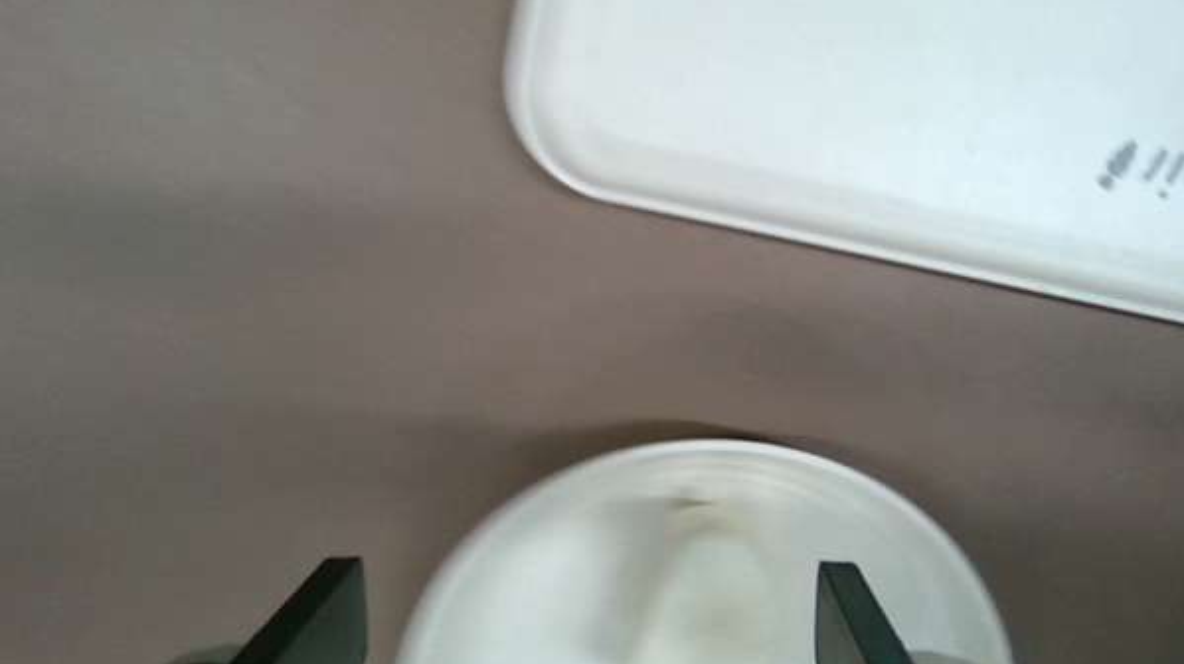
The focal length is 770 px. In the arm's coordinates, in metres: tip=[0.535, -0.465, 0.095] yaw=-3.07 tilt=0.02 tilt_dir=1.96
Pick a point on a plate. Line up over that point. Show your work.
Plate: at (518, 661)
Going straight down, the gripper lands at: (604, 486)
Offset right in the image ≈ -0.031 m
Offset up in the image ≈ -0.064 m
Image right, in the arm's axes = (cos(yaw), sin(yaw)) = (cos(-3.07), sin(-3.07)) = (-0.997, -0.072)
Image up, in the arm's axes = (-sin(yaw), cos(yaw)) = (0.072, -0.997)
Move = offset right * image right + offset up * image up = -0.031 * (-0.997, -0.072) + (-0.064) * (0.072, -0.997) = (0.026, 0.066) m
New position = tip + move = (0.535, -0.465) + (0.026, 0.066) = (0.561, -0.399) m
Length of the move = sqrt(0.026^2 + 0.066^2) = 0.071 m
Lined up to begin with (within 0.02 m)? 0.071 >= 0.02, so no
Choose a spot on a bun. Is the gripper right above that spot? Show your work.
Bun: at (704, 623)
Going straight down, the gripper lands at: (604, 486)
Offset right in the image ≈ 0.032 m
Offset up in the image ≈ -0.045 m
Image right, in the arm's axes = (cos(yaw), sin(yaw)) = (cos(-3.07), sin(-3.07)) = (-0.997, -0.072)
Image up, in the arm's axes = (-sin(yaw), cos(yaw)) = (0.072, -0.997)
Move = offset right * image right + offset up * image up = 0.032 * (-0.997, -0.072) + (-0.045) * (0.072, -0.997) = (-0.035, 0.043) m
New position = tip + move = (0.535, -0.465) + (-0.035, 0.043) = (0.500, -0.422) m
Length of the move = sqrt((-0.035)^2 + 0.043^2) = 0.055 m
Lined up (within 0.02 m)? 0.055 >= 0.02, so no
